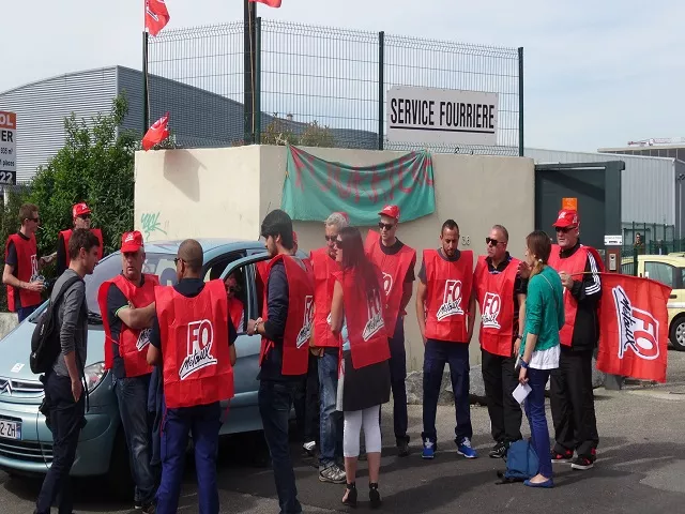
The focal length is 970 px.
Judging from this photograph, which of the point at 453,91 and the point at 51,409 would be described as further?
the point at 453,91

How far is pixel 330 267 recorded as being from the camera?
7.79 meters

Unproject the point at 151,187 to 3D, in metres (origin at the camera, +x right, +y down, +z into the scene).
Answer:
(-2.46, -0.89, 12.48)

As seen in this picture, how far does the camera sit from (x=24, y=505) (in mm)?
7066

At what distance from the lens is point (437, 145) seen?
516 inches

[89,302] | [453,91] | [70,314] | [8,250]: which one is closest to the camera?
[70,314]

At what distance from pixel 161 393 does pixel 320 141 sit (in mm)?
6594

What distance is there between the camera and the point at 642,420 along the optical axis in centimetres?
1023

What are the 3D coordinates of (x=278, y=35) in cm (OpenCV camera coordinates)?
(-80, -277, 1215)

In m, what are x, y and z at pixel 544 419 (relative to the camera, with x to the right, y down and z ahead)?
(1.54, 1.24, 7.41)

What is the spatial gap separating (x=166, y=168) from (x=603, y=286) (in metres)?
6.11

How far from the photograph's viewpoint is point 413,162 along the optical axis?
12.6 m

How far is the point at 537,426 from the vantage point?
7387mm

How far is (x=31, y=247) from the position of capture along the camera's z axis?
413 inches

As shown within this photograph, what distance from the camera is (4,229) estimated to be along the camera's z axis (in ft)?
50.0

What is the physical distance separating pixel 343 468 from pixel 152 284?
7.18ft

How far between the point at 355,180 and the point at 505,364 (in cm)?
446

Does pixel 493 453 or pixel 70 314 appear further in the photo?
pixel 493 453

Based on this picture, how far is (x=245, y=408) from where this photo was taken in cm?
772

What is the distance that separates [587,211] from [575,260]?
558 cm

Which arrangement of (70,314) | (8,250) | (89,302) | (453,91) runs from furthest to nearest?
(453,91)
(8,250)
(89,302)
(70,314)

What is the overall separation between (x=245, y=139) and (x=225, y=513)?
236 inches
